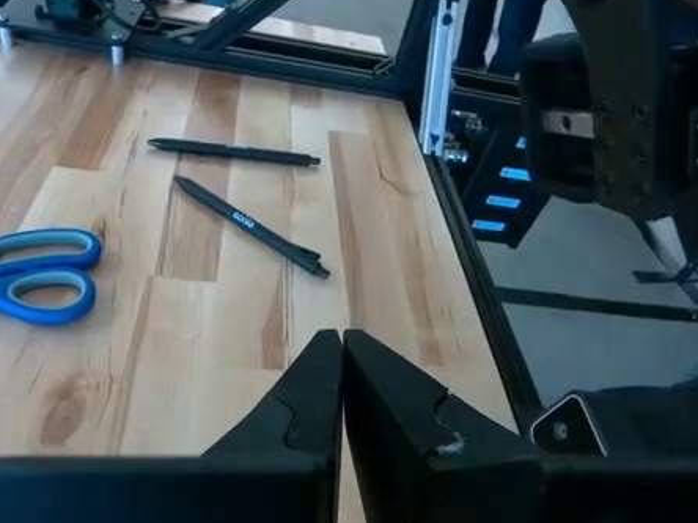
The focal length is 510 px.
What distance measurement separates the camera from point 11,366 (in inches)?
9.82

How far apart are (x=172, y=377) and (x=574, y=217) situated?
2122 mm

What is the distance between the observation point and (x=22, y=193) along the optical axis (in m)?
0.339

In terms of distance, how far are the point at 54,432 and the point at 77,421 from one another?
0.037 feet

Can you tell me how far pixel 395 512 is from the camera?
71 mm

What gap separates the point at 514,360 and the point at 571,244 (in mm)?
1788

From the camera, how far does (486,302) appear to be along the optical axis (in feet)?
1.243

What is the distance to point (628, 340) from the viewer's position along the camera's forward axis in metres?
1.663

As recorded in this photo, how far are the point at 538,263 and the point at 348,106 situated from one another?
4.792 feet

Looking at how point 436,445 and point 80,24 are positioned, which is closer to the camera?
point 436,445

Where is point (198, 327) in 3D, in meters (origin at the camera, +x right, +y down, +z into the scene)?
(-0.090, 0.040, 0.298)

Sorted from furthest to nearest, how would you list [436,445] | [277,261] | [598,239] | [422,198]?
[598,239] > [422,198] > [277,261] > [436,445]

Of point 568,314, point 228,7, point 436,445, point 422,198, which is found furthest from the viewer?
point 568,314

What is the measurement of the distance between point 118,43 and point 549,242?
1.755 metres

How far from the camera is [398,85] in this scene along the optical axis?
1.877 ft

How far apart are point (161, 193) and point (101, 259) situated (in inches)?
3.13

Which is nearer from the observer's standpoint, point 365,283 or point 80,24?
point 365,283

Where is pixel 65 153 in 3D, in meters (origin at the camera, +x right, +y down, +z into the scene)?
(-0.223, -0.085, 0.381)

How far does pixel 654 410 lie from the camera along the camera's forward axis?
268 millimetres

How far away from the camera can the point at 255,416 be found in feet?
0.216

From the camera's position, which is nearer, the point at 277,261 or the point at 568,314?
the point at 277,261

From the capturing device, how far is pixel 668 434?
0.848 ft

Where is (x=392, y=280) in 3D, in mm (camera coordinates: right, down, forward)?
(30, 14, 371)
